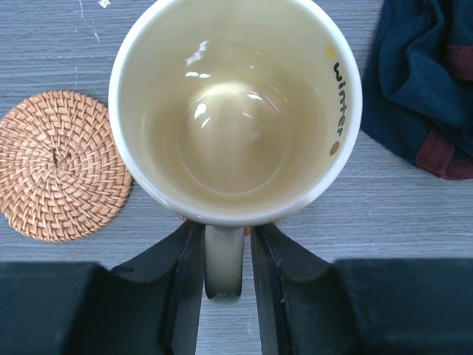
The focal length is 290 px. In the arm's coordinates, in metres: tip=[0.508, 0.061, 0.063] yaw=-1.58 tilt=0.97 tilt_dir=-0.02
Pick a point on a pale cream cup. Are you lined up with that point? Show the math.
Pale cream cup: at (235, 95)
Where the gripper would land if it went straight down: (228, 215)
Gap right in the image ~ 0.003 m
Gap up in the image ~ 0.059 m
Image right, in the arm's axes = (cos(yaw), sin(yaw)) = (cos(-1.58), sin(-1.58)) = (-0.009, -1.000)
Image up, in the arm's axes = (-sin(yaw), cos(yaw)) = (1.000, -0.009)
Move = gap right * image right + gap up * image up = 0.003 * (-0.009, -1.000) + 0.059 * (1.000, -0.009) = (0.059, -0.004) m
Target = tip + move = (0.508, 0.061) + (0.059, -0.004) = (0.567, 0.057) m
Distance to move = sqrt(0.059**2 + (-0.004)**2) = 0.059 m
Lined up (within 0.02 m)? 0.059 >= 0.02, so no
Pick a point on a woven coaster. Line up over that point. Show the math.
Woven coaster: at (66, 181)
Where the gripper would land if it went straight down: (228, 215)
Gap right in the image ~ -0.107 m
Gap up in the image ~ 0.022 m
Image right, in the arm's axes = (cos(yaw), sin(yaw)) = (cos(-1.58), sin(-1.58)) = (-0.009, -1.000)
Image up, in the arm's axes = (-sin(yaw), cos(yaw)) = (1.000, -0.009)
Move = gap right * image right + gap up * image up = -0.107 * (-0.009, -1.000) + 0.022 * (1.000, -0.009) = (0.023, 0.107) m
Target = tip + move = (0.508, 0.061) + (0.023, 0.107) = (0.531, 0.168) m
Distance to move = sqrt(0.023**2 + 0.107**2) = 0.109 m
Lined up to begin with (within 0.02 m)? 0.109 >= 0.02, so no
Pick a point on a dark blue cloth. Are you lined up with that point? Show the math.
Dark blue cloth: at (411, 92)
Where the gripper would land if it went straight down: (228, 215)
Gap right in the image ~ 0.097 m
Gap up in the image ~ 0.065 m
Image right, in the arm's axes = (cos(yaw), sin(yaw)) = (cos(-1.58), sin(-1.58)) = (-0.009, -1.000)
Image up, in the arm's axes = (-sin(yaw), cos(yaw)) = (1.000, -0.009)
Move = gap right * image right + gap up * image up = 0.097 * (-0.009, -1.000) + 0.065 * (1.000, -0.009) = (0.064, -0.098) m
Target = tip + move = (0.508, 0.061) + (0.064, -0.098) = (0.572, -0.037) m
Distance to move = sqrt(0.064**2 + (-0.098)**2) = 0.117 m
Lined up (within 0.02 m)? 0.117 >= 0.02, so no
